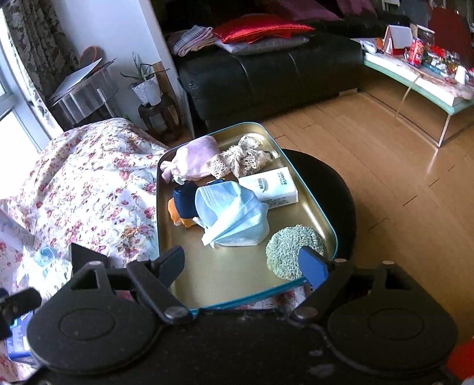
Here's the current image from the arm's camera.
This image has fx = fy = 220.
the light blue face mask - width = 76 mm
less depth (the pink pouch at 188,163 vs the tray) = the tray
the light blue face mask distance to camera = 232 mm
